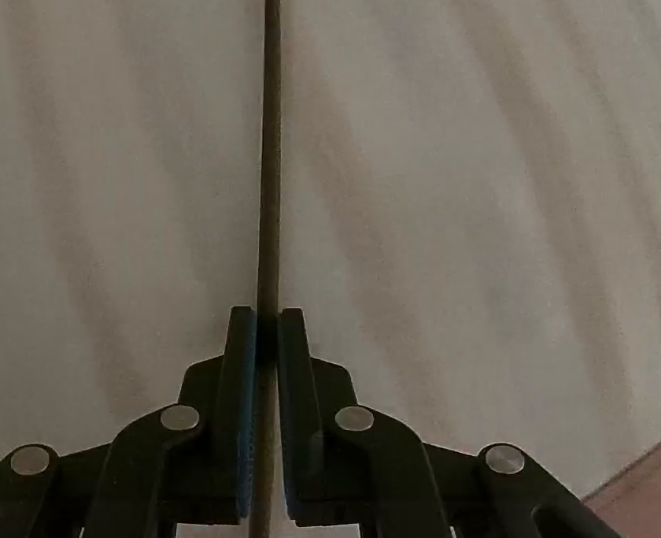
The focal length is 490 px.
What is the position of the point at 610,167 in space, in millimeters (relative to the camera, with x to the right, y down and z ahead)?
(94, -30, 140)

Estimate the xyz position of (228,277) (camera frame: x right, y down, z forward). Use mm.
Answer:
(-27, 3, 128)

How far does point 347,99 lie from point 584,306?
97 millimetres

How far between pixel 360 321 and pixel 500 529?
0.08 m

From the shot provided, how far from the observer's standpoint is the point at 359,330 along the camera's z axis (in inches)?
5.17

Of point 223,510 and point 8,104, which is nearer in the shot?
point 223,510

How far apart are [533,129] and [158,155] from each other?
0.367 ft

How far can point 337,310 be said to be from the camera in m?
0.13

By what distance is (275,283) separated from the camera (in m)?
0.13

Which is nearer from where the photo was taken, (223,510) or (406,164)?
(223,510)

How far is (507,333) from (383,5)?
0.340 ft

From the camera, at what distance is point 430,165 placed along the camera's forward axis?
0.13m

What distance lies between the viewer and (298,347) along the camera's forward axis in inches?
4.07

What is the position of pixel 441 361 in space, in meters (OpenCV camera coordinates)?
(0.031, 0.026, 0.134)

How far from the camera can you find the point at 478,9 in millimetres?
134

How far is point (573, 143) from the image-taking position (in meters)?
0.14

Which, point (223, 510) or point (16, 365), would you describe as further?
point (16, 365)

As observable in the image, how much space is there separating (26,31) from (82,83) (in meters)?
0.03

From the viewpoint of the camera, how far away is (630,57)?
0.14m

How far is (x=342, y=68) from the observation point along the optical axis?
13.0 centimetres

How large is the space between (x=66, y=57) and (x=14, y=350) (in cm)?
9.2
